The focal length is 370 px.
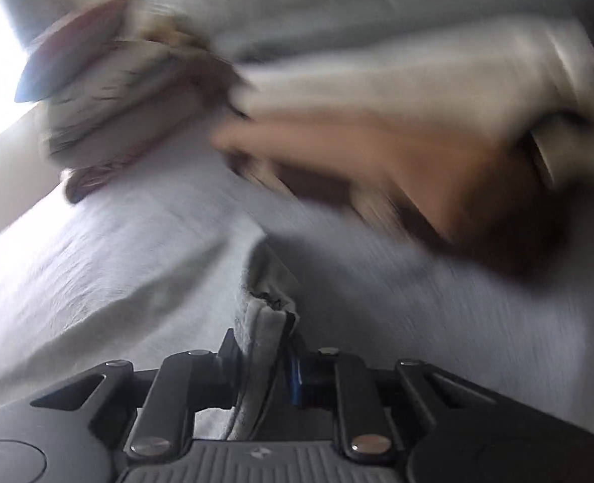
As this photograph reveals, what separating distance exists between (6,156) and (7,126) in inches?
8.15

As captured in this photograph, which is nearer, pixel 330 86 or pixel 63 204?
pixel 330 86

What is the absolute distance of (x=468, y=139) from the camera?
0.176 meters

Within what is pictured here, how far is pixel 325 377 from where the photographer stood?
0.087 metres

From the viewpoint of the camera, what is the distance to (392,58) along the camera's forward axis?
21.8cm

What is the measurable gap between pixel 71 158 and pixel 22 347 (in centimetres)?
60.2

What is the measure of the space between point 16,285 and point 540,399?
805mm

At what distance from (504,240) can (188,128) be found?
2.704 feet

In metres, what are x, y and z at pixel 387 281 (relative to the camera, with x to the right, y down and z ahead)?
(0.056, 0.024, 0.223)

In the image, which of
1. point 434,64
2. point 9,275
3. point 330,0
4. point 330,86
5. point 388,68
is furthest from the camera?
point 9,275

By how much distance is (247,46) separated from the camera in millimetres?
347

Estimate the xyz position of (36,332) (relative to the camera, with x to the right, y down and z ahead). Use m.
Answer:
(-0.327, 0.116, 0.379)

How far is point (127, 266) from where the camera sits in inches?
15.87

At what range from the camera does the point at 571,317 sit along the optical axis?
0.473 feet

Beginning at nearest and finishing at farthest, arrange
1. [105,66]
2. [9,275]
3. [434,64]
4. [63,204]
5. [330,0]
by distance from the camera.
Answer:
[434,64], [330,0], [9,275], [105,66], [63,204]

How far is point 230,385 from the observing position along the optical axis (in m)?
0.087

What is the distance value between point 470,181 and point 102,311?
299 millimetres

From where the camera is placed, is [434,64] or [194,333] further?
[194,333]

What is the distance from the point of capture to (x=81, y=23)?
0.673 meters

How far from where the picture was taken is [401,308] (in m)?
0.203

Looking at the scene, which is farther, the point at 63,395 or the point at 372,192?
the point at 372,192

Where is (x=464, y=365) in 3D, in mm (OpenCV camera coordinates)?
(81, 58, 158)

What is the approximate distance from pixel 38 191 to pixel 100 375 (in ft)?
8.777
